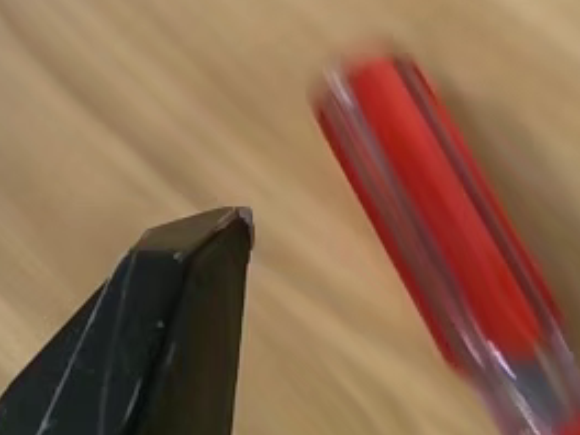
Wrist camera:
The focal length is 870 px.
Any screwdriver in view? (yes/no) Yes
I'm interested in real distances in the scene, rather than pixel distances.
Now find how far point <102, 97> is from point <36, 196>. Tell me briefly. roughly 2.5 cm
